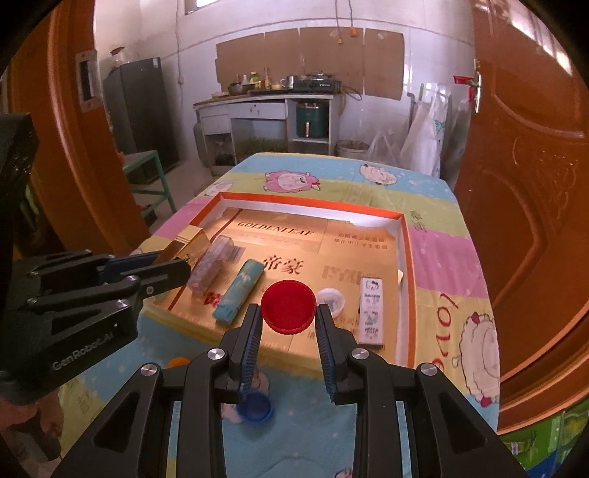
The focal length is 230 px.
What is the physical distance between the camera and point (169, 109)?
208.7 cm

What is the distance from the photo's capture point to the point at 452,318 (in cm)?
20.6

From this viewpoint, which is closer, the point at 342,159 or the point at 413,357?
the point at 413,357

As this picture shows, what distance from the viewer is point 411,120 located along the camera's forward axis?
4.853 feet

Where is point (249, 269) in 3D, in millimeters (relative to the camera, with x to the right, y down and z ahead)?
(-47, 20, 256)

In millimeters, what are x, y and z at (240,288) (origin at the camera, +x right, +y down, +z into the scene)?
(-54, 39, 240)

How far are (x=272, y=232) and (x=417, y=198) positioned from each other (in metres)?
0.30

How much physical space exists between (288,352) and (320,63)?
215.8 cm

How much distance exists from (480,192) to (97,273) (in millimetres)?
978

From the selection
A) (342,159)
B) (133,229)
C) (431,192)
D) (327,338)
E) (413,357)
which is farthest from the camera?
(342,159)

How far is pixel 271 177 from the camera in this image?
0.48m

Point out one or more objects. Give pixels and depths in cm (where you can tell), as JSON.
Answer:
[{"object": "gold box", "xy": [191, 239], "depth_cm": 15.2}, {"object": "small white box", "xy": [372, 311], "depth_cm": 21.0}, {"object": "brown door", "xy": [534, 184]}, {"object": "clear tube", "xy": [212, 267]}, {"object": "white cap", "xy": [331, 299]}, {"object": "blue cap", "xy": [256, 406], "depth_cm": 15.6}]

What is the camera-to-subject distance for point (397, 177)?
46.7 cm

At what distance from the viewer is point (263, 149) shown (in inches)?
72.38

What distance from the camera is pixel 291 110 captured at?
1458mm

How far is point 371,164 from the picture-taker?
1.703 feet

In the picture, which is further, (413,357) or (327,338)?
(413,357)

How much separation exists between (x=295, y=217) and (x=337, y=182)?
0.16 metres
